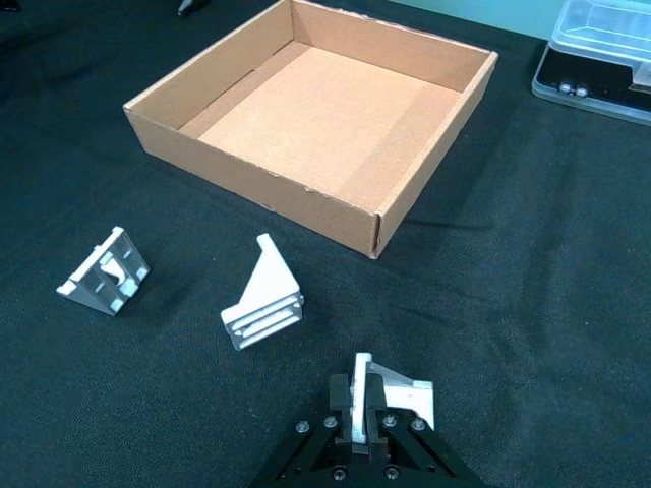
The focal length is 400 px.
Depth-wise, of the black table located at <530, 254> and the point at <109, 58>, the nearer is the black table located at <530, 254>.
The camera is separated from the point at <623, 465> by 0.180 m.
Between the point at <212, 112> and the tan cardboard box located at <254, 190>, the one that comes first in depth is the tan cardboard box located at <254, 190>.
The z-distance from the camera to the point at <345, 419> is 0.137 m.
